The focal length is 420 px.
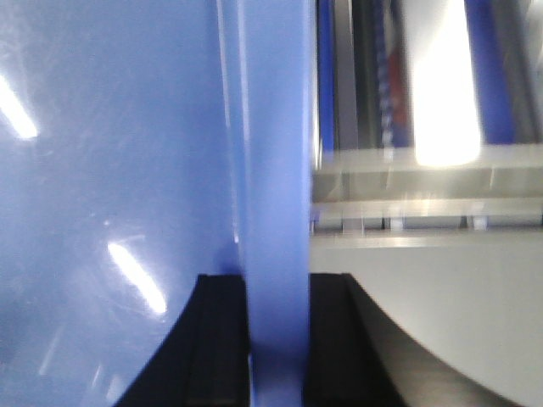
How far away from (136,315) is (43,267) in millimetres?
40

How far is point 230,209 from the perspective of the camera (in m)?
0.160

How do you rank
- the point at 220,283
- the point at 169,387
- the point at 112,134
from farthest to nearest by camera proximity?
the point at 112,134 → the point at 220,283 → the point at 169,387

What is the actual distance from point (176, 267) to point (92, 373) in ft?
0.244

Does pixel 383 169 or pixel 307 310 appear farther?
pixel 383 169

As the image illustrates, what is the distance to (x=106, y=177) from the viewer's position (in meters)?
0.144

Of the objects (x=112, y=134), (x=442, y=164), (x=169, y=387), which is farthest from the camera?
(x=442, y=164)

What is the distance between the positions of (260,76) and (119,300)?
0.120m

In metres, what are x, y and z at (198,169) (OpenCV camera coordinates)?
(-0.025, -0.007, 0.146)

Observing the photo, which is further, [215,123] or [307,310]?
[215,123]

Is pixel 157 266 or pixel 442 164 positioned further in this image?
pixel 442 164

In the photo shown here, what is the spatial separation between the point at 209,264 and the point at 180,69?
7.2 cm

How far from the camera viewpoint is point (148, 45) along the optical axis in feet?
0.456

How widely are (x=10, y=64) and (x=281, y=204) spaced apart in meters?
0.129

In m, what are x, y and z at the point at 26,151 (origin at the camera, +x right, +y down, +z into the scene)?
(-0.088, -0.014, 0.151)

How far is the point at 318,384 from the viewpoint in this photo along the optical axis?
0.073m

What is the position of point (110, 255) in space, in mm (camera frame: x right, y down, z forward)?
(-59, 25, 153)

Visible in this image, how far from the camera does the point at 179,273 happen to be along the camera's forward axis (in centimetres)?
15.6

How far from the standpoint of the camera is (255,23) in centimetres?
7.6

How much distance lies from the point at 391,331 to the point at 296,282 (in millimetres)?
21

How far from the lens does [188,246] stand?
6.00 inches

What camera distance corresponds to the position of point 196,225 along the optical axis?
0.496ft

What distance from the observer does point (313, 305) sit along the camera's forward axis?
3.67 inches
